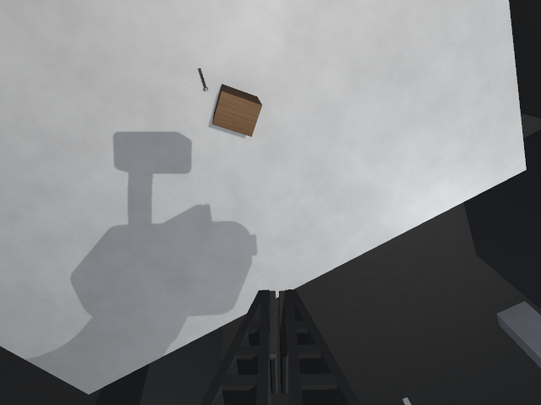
* **depth to the bolt at [203, 80]:** 365 millimetres.
* **depth reading for the block at [237, 110]:** 333 millimetres.
* **camera range to the point at [297, 285]:** 557 millimetres.
* **more distant: the point at [104, 297] or the point at [128, 190]:** The point at [104, 297].
* **depth of the point at [281, 46]:** 363 millimetres.
* **closer to camera (the point at [19, 403] vs the point at [106, 299]):** The point at [106, 299].
* **the point at [447, 335] depth estimate:** 2318 millimetres.
* **Euclidean the block at [237, 110]–the bolt at [203, 80]:** 72 millimetres.
